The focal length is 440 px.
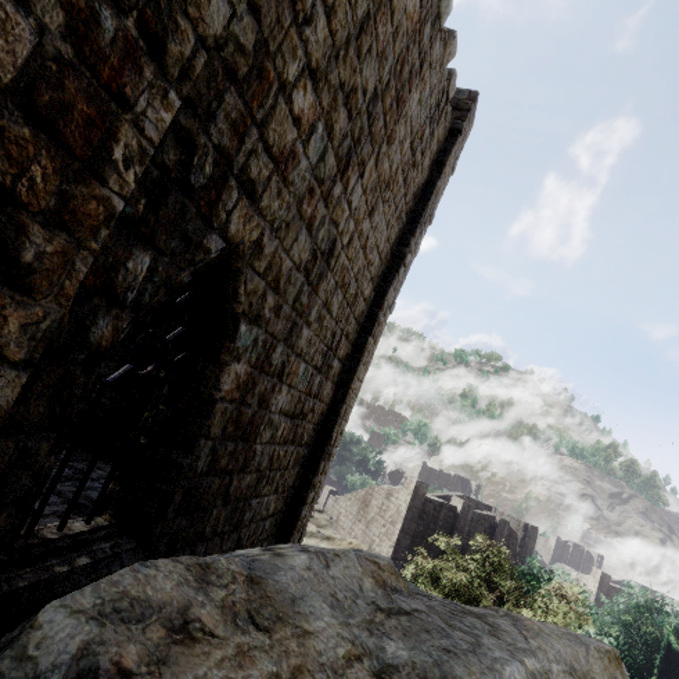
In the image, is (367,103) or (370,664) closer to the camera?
(370,664)

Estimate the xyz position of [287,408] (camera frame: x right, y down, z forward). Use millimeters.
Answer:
(-893, 1113, 7406)

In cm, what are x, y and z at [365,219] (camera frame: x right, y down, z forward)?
(42, -213, 773)

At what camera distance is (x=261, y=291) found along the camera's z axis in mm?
5055

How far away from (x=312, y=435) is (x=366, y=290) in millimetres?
3319

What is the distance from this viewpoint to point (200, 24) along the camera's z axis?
227 centimetres

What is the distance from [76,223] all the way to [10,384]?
0.84m

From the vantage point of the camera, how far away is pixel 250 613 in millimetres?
2400

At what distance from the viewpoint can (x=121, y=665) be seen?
5.62ft

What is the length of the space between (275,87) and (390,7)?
2.77 metres

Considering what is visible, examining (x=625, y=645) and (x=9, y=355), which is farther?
(x=625, y=645)

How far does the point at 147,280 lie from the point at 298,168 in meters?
2.35

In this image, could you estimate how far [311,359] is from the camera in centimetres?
768

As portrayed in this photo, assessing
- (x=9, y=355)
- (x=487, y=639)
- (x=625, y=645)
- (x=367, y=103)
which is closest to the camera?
(x=9, y=355)

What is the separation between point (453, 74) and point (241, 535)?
32.9 ft

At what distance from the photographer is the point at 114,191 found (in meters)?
2.17

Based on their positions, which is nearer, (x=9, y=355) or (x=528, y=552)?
(x=9, y=355)

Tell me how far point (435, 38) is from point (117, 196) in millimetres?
7521

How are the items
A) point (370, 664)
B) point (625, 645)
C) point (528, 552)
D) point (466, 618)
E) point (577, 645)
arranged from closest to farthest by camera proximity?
point (370, 664) < point (466, 618) < point (577, 645) < point (625, 645) < point (528, 552)

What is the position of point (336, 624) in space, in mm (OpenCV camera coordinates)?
(-35, 1659, 2724)

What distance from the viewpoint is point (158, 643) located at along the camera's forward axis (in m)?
1.89

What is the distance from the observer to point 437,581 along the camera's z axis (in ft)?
84.0

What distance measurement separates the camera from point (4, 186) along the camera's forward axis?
1.65 meters
